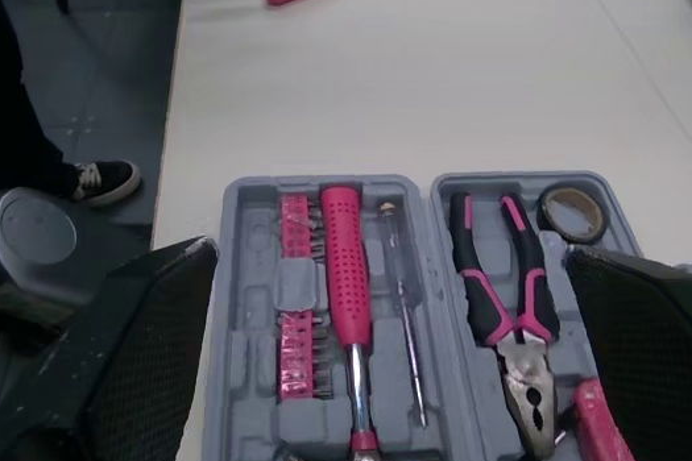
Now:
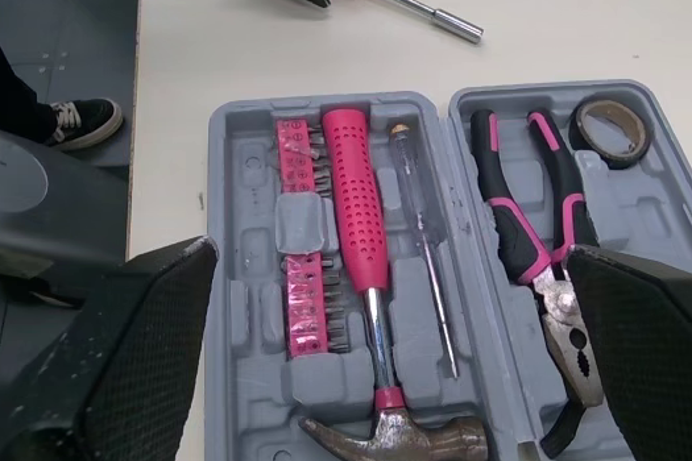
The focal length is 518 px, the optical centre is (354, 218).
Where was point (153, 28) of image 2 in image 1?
[181, 111]
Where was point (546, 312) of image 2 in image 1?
[506, 372]
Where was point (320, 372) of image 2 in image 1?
[305, 414]
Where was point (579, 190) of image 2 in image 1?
[541, 265]
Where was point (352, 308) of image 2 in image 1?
[336, 361]
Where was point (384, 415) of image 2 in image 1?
[358, 455]
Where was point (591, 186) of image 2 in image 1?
[552, 262]
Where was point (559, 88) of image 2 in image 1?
[527, 177]
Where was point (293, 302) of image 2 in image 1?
[285, 352]
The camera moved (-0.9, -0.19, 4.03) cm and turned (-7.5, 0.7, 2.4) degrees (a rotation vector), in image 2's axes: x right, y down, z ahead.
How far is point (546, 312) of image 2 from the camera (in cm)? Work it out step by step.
Match in image 1: (506, 372)
Lens distortion: small
Without the rotation = (506, 372) rotated by (7.5, -0.7, -2.4) degrees = (500, 294)
Shift in x = 500 − 546 = -46 px
Pixels from centre = 500 − 354 = 146 px
Depth = (focal length × move right − pixels from centre × move ahead) ÷ shift = (518 × (-0.9) − 146 × 4.03) ÷ (-46) = (-466.2 − 588.38) ÷ (-46) = -1054.58 ÷ (-46) = 22.9 cm
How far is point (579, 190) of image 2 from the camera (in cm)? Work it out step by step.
Match in image 1: (541, 265)
Lens distortion: small
Without the rotation = (541, 265) rotated by (7.5, -0.7, -2.4) degrees = (534, 189)
Shift in x = 534 − 579 = -45 px
Pixels from centre = 534 − 354 = 180 px
Depth = (focal length × move right − pixels from centre × move ahead) ÷ shift = (518 × (-0.9) − 180 × 4.03) ÷ (-45) = (-466.2 − 725.4) ÷ (-45) = -1191.6 ÷ (-45) = 26.5 cm
